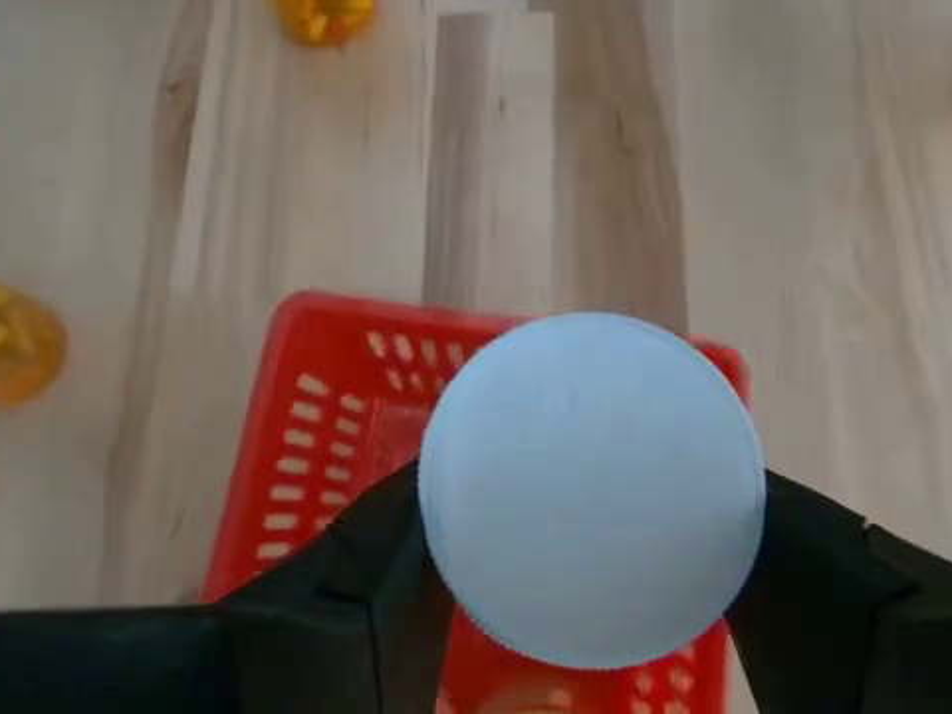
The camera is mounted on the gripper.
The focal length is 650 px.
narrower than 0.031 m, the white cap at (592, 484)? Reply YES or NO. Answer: NO
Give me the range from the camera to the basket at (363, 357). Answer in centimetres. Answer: roughly 17.5 cm
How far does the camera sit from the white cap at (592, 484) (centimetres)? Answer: roughly 8.2 cm
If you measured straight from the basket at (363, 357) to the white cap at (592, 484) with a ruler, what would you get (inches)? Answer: roughly 4.2 in
